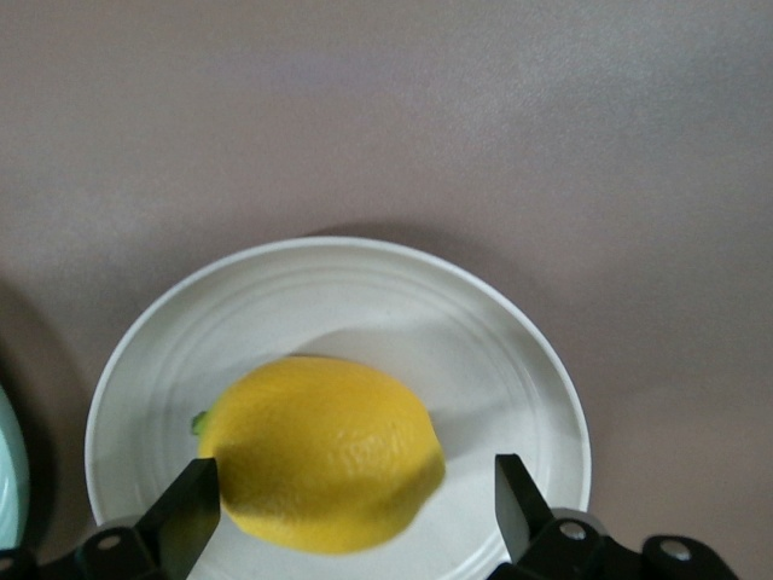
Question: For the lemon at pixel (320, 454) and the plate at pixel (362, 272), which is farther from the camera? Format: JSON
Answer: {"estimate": "plate"}

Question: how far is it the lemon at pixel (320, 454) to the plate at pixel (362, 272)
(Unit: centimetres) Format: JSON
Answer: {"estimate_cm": 6.9}

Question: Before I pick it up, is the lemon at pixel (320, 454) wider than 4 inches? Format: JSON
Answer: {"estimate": false}

